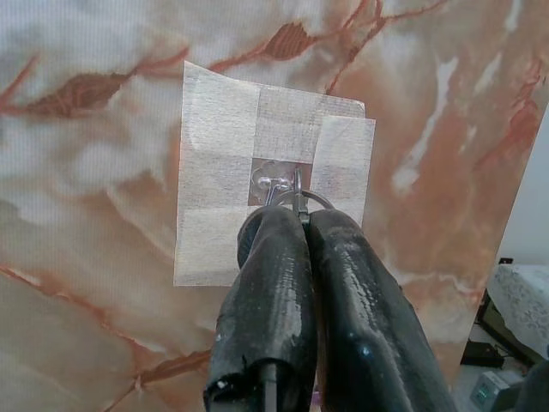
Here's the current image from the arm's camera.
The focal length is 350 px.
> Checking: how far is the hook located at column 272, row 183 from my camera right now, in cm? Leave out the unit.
17.6
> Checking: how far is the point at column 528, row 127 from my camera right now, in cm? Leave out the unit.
22.1
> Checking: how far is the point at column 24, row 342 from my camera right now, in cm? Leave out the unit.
16.6
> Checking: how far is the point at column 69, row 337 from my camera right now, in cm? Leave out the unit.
17.2
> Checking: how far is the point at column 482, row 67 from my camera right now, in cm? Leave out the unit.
19.9
